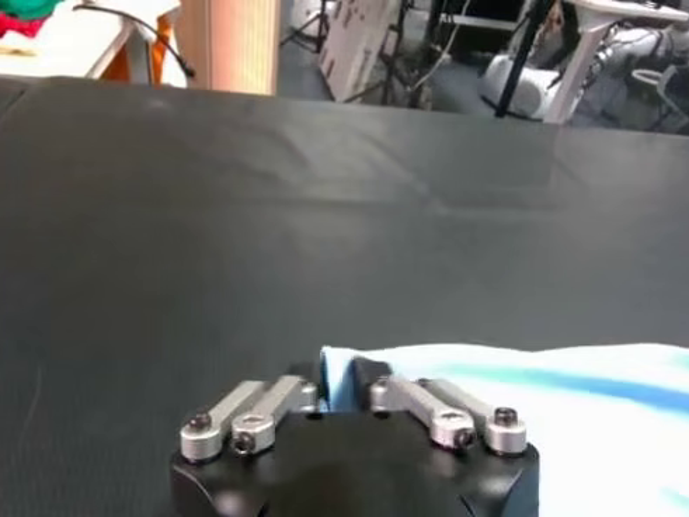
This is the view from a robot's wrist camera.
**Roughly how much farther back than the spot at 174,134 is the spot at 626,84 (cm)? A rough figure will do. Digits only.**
266

